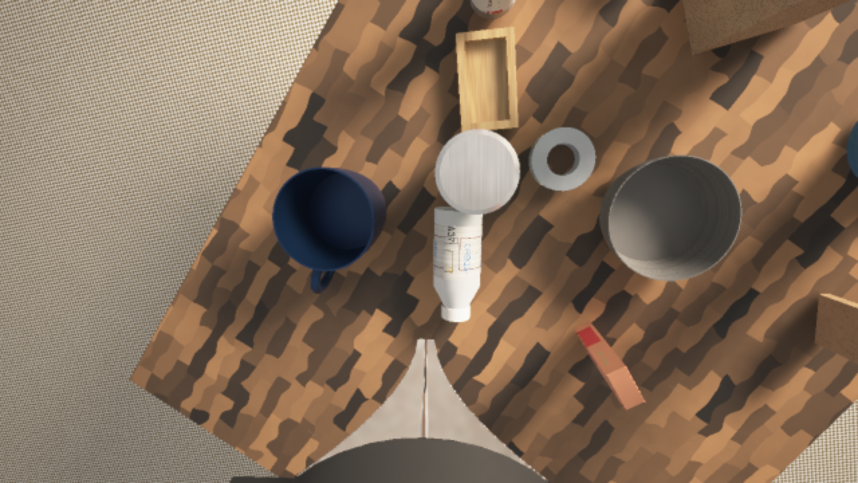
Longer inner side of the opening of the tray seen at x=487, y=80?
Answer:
8 cm
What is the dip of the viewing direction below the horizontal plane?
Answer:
79 deg
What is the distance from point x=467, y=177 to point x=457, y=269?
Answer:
12 cm
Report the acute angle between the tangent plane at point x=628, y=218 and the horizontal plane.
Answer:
0 deg
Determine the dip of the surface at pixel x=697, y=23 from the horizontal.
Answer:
90 deg
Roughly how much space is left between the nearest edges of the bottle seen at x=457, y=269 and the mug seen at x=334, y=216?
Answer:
5 cm
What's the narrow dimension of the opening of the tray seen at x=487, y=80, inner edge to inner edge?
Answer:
4 cm
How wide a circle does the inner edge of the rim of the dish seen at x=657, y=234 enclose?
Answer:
11 cm
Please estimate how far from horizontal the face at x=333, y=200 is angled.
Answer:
0 deg
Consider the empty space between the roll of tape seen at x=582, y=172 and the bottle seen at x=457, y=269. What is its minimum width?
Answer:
6 cm
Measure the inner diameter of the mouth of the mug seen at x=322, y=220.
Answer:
9 cm
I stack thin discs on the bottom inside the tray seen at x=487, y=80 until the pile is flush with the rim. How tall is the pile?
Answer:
1 cm
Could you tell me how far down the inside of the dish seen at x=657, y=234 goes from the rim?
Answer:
5 cm
